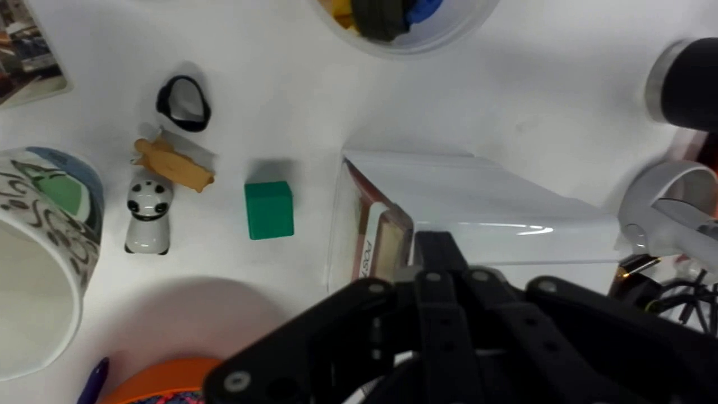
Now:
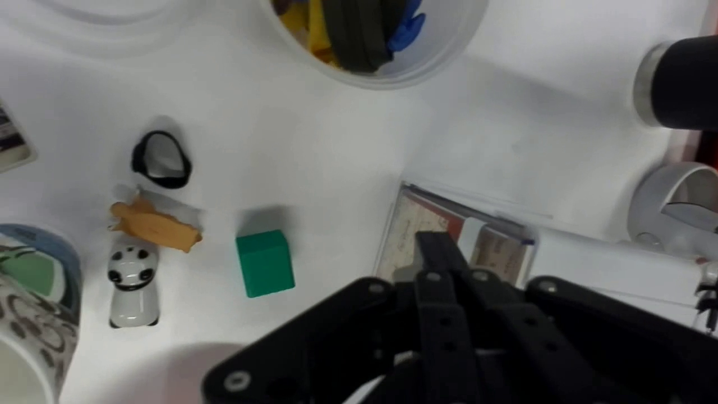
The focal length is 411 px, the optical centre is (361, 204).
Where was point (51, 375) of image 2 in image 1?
[77, 281]
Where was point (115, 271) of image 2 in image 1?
[133, 202]
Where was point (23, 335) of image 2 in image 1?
[57, 244]
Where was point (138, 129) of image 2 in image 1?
[165, 73]
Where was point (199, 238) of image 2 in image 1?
[212, 180]
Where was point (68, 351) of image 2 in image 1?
[90, 264]
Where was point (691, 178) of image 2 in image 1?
[688, 176]
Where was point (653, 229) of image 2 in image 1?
[642, 221]
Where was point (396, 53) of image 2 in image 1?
[413, 25]
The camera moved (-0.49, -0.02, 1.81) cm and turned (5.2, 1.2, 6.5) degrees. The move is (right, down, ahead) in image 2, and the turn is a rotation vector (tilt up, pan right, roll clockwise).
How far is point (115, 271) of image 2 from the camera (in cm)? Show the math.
Same point in image 1: (133, 202)
Lens distortion: small
Corrected for the turn = (133, 202) rotated by (-5.2, -1.2, -6.5) degrees = (123, 266)
Parallax in x = 123 - 115 = 8 px, too small to triangulate
Depth ≈ 22.6 cm
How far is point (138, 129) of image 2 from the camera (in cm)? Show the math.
Same point in image 1: (165, 73)
Lens distortion: small
Corrected for the turn = (165, 73) rotated by (-5.2, -1.2, -6.5) degrees = (147, 135)
Parallax in x = 147 - 138 = 9 px, too small to triangulate
Depth ≈ 23.0 cm
